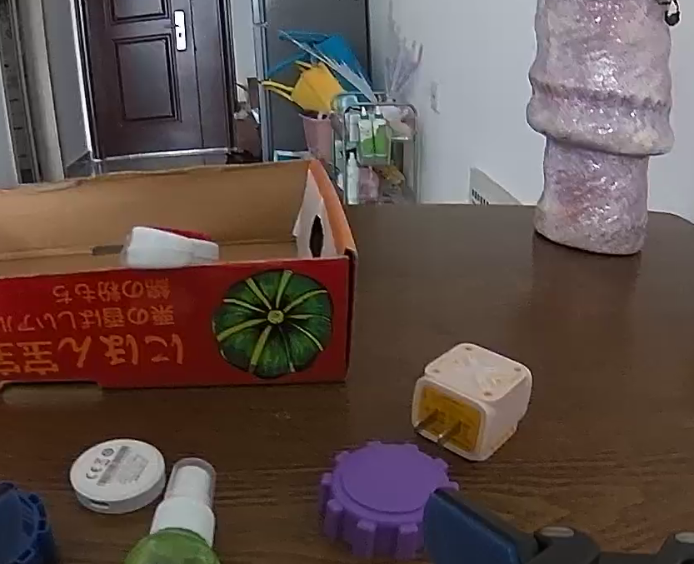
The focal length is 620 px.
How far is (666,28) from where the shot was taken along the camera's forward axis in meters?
0.446

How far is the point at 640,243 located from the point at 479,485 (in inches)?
14.59

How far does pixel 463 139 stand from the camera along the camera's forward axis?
1604 mm

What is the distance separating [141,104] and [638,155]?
458.8cm

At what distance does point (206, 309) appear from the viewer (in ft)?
0.964

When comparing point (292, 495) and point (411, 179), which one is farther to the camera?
point (411, 179)

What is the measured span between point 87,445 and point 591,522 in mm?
229

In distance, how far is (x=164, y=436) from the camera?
0.903 ft

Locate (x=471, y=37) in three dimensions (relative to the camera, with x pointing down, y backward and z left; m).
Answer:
(-0.613, -1.466, -0.334)

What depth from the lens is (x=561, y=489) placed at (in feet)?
0.816

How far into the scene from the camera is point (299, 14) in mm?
2833

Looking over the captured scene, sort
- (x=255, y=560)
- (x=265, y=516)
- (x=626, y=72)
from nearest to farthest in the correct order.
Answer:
(x=255, y=560), (x=265, y=516), (x=626, y=72)

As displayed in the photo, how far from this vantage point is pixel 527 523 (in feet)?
0.753

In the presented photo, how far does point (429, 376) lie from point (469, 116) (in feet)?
4.537

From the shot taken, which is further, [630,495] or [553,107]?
[553,107]

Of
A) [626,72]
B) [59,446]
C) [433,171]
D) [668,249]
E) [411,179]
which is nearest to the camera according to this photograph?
[59,446]

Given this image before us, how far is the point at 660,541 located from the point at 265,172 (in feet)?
1.286

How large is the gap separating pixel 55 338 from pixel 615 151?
0.441m

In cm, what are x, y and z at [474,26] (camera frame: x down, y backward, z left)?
(-63.5, -143.9, -33.8)

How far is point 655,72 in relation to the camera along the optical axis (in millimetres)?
452

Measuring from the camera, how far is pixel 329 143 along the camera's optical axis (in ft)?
8.280

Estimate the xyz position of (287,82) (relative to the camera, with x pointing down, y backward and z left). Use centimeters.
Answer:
(-93.6, -280.7, 24.9)

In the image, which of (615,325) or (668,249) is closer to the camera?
(615,325)
